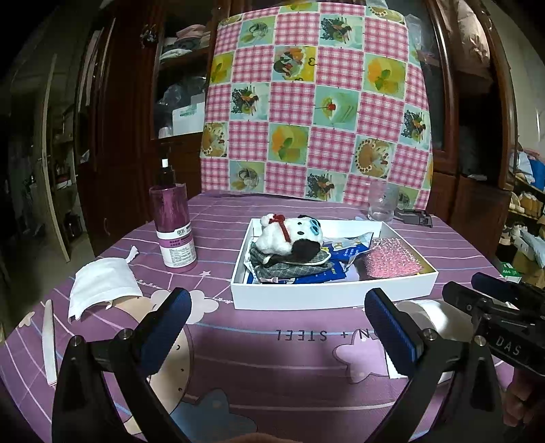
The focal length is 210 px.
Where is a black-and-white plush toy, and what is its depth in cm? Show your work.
Pixel: (290, 235)
Edges: (256, 239), (323, 239)
Size in pixels = 323 - 256 = 67 px
Real size ≈ 8.0 cm
Depth = focal length × real size / size in pixels = 210 × 8.0 / 67 = 25.1 cm
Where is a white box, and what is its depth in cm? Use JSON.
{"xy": [334, 293], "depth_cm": 21.7}
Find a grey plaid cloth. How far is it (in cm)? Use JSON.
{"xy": [290, 268], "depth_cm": 25.0}
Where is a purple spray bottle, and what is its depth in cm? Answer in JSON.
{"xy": [174, 228], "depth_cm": 26.7}
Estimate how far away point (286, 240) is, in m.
0.234
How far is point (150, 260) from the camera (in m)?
0.316
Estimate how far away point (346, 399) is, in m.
0.123
